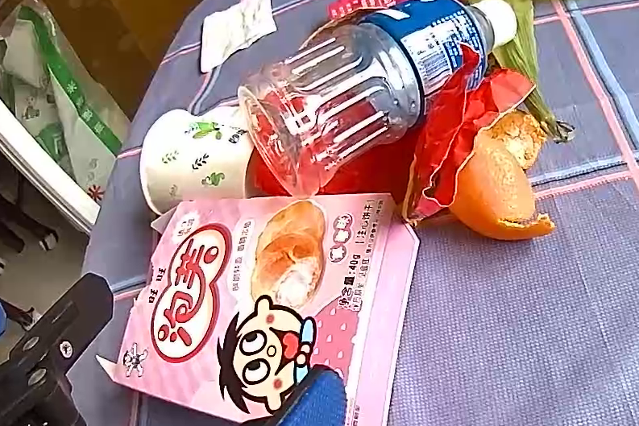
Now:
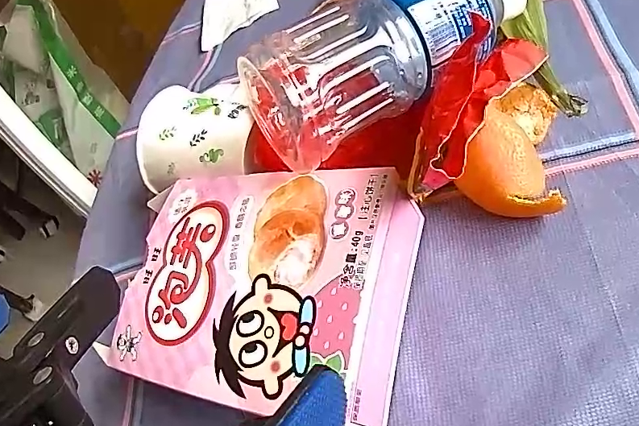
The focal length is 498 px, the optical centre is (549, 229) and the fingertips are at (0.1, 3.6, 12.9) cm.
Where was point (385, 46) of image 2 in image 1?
[380, 76]
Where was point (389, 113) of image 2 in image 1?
[384, 141]
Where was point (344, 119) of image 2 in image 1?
[341, 147]
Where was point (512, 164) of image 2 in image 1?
[503, 189]
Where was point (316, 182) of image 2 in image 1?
[315, 207]
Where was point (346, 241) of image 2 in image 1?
[345, 264]
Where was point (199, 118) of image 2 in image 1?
[201, 142]
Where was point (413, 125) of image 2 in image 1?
[407, 152]
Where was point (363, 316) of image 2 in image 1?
[361, 336]
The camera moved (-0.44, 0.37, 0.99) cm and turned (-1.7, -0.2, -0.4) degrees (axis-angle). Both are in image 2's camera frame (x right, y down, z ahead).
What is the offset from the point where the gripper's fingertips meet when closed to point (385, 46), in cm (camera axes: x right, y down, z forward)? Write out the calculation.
Match in image 1: (380, 76)
Lens distortion: too large to triangulate
Estimated depth ≈ 19.9 cm
Right of the camera ≈ -7.2 cm
Down from the camera ≈ -8.0 cm
Offset = (right, down, depth) - fingertips = (-7.2, -8.0, 19.9) - (0.1, 3.6, 12.9) = (-7.3, -11.6, 7.0) cm
If I closed now, would that point be between the fingertips? no
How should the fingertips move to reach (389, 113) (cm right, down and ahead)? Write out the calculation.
Match in image 1: (384, 141)
Lens distortion: too large to triangulate
Estimated depth ≈ 21.7 cm
Right of the camera ≈ -7.4 cm
Down from the camera ≈ -5.3 cm
Offset = (right, down, depth) - fingertips = (-7.4, -5.3, 21.7) - (0.1, 3.6, 12.9) = (-7.5, -8.9, 8.8) cm
If I closed now, would that point be between the fingertips? no
